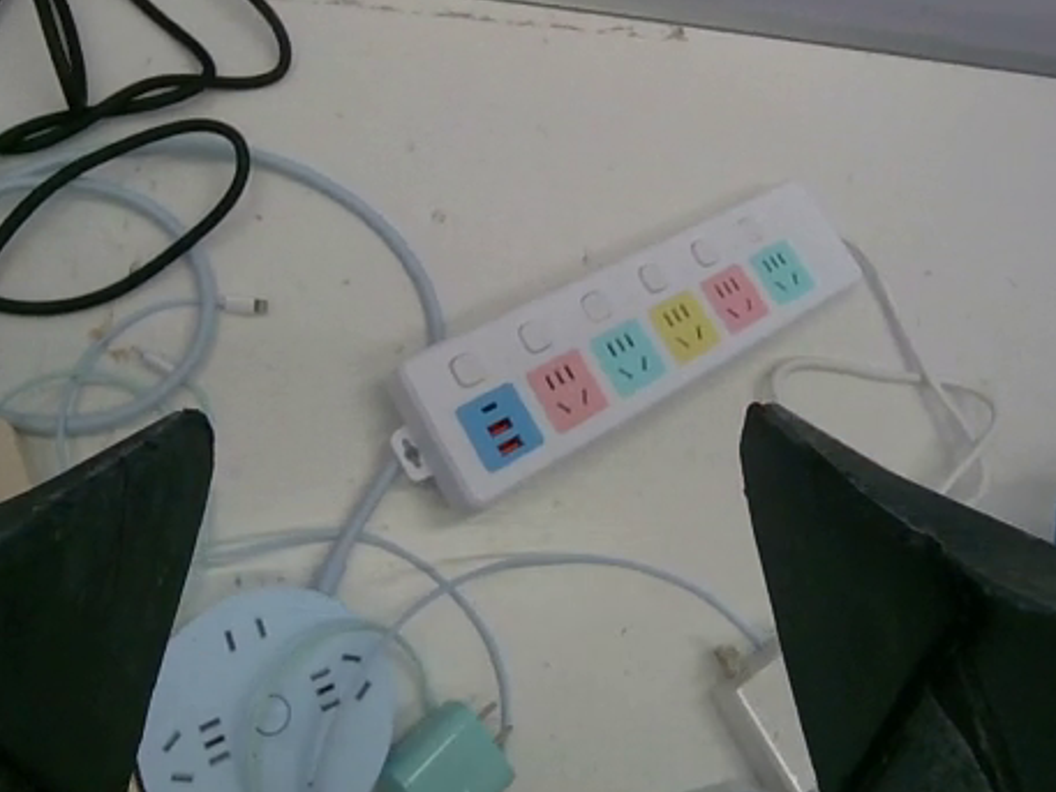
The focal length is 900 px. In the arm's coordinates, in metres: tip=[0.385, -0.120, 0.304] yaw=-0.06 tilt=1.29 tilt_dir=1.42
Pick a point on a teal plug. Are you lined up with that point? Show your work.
Teal plug: at (449, 770)
Spot straight below the gripper: (308, 581)
Gap right in the picture ≈ 0.062 m
Gap up in the picture ≈ -0.072 m
Picture right, in the arm's axes = (cos(yaw), sin(yaw)) = (cos(-0.06), sin(-0.06)) = (0.998, -0.060)
Picture up, in the arm's axes = (-sin(yaw), cos(yaw)) = (0.060, 0.998)
Move = gap right · picture right + gap up · picture up = 0.062 · (0.998, -0.060) + (-0.072) · (0.060, 0.998) = (0.058, -0.076) m
Goal = tip + move = (0.385, -0.120) + (0.058, -0.076) = (0.443, -0.196) m
Length of the move = √(0.058² + (-0.076)²) = 0.096 m
Lined up (within 0.02 m)? 0.096 ≥ 0.02, so no
